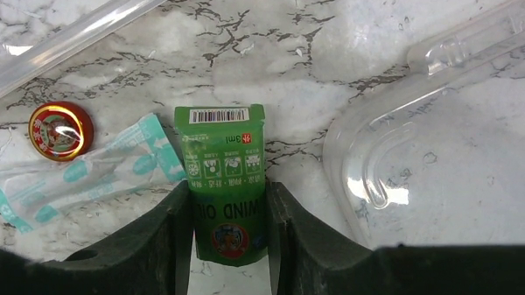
<question>Give the straight-line distance between the green box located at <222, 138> and the tool tip. Use m.</question>
<answer>0.032 m</answer>
<question>Should the TCP slide left or right to align with the teal packet located at <31, 193>?</question>
<answer>left</answer>
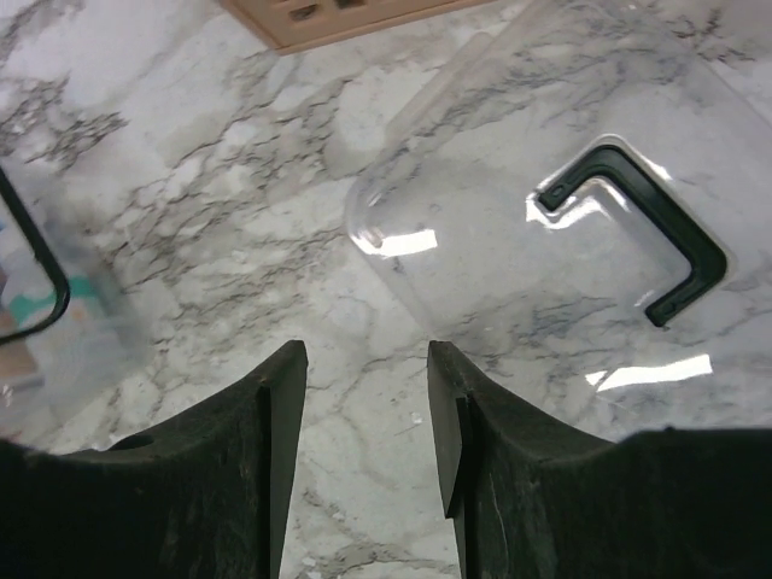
<question>Give the straight-line distance between the black handle located at <607, 162> and the tool tip. Use m.</question>
<answer>0.140 m</answer>
